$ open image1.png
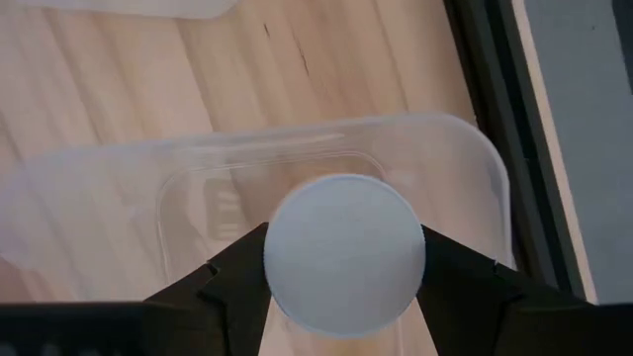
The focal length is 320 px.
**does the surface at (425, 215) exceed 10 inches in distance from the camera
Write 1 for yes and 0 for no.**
0

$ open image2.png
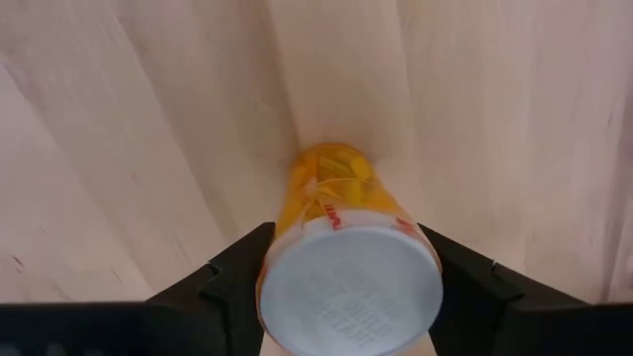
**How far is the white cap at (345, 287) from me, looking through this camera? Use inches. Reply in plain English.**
From the viewpoint of this photo, the white cap at (345, 287) is 3 inches away.

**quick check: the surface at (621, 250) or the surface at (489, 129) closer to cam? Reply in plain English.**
Between the surface at (621, 250) and the surface at (489, 129), the lens is nearest to the surface at (489, 129).

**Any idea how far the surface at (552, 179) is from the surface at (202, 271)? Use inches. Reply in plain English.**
From the surface at (552, 179) to the surface at (202, 271) it is 6 inches.

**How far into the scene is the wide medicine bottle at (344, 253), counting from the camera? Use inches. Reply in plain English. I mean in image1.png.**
The wide medicine bottle at (344, 253) is at a depth of 3 inches.

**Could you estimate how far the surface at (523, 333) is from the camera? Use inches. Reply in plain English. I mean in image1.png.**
The surface at (523, 333) appears at a camera distance of 2 inches.

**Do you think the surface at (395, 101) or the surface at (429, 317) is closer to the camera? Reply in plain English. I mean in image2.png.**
In the depth comparison of the surface at (395, 101) and the surface at (429, 317), the closer one is the surface at (429, 317).

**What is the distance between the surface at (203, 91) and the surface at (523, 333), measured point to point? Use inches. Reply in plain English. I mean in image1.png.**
Taking depth into account, the surface at (203, 91) and the surface at (523, 333) are 6 inches apart.

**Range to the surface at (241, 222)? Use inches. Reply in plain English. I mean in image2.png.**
Along the camera's viewing axis, the surface at (241, 222) is 5 inches out.

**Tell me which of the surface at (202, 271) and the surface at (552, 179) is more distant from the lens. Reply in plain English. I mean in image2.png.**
Checking the surface at (202, 271) against the surface at (552, 179), the farther from the camera turns out to be the surface at (552, 179).

